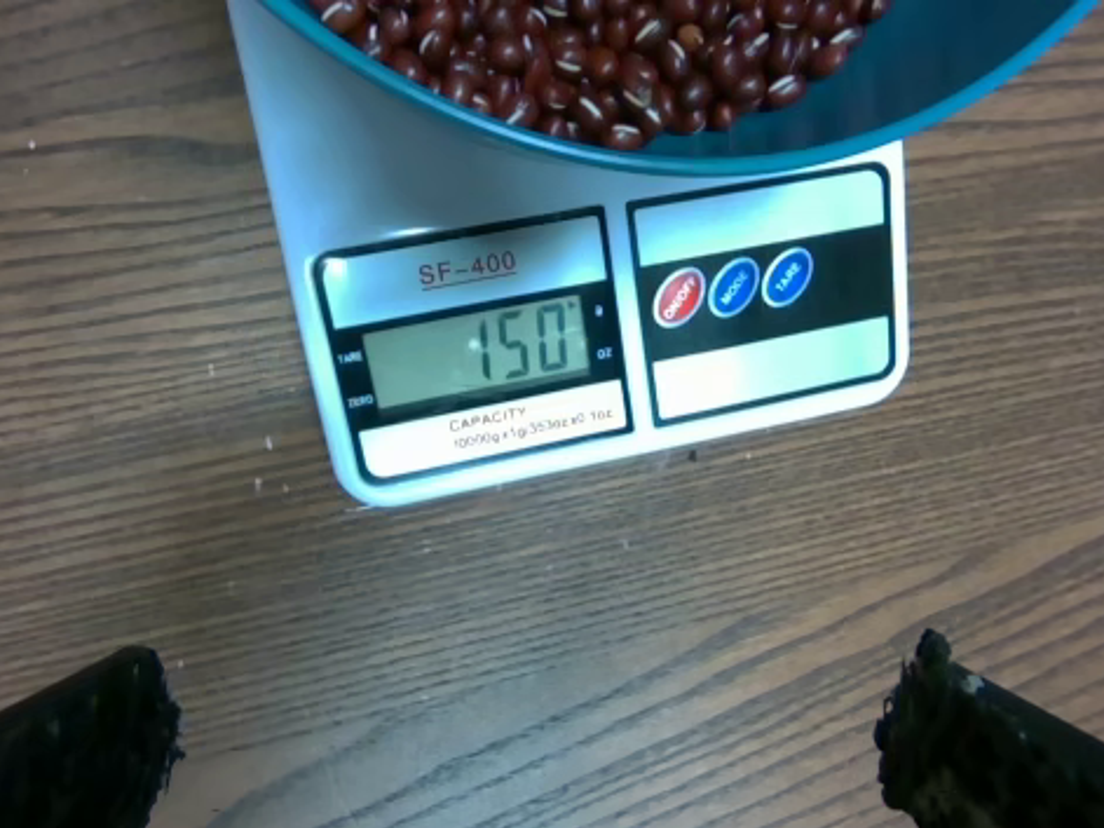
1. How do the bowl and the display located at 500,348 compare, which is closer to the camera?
The closer one is the bowl.
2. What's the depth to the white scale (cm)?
Close to 18.5cm.
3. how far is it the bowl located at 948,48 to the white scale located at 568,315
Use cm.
That's roughly 9.4cm.
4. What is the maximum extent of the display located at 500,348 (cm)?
I make the display located at 500,348 about 5.2cm.
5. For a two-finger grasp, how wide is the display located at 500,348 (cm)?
Looks like 1.7cm.
